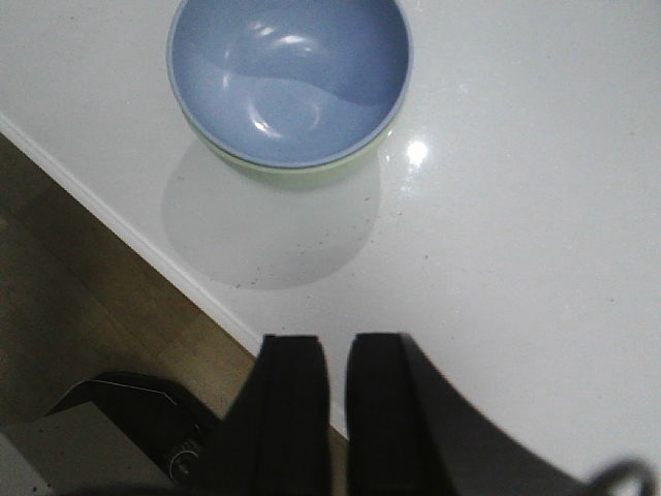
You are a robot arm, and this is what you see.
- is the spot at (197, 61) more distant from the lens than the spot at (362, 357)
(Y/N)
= Y
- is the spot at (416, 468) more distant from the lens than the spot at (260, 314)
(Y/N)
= N
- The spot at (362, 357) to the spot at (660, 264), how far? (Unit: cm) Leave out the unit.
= 28.6
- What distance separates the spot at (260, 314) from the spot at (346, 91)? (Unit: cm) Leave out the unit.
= 15.3
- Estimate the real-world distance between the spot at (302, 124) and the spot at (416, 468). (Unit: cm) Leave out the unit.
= 27.8
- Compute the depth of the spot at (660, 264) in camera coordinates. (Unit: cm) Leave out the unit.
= 31.2
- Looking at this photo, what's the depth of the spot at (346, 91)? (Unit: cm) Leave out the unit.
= 33.2
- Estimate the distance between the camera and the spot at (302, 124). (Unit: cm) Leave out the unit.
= 33.3
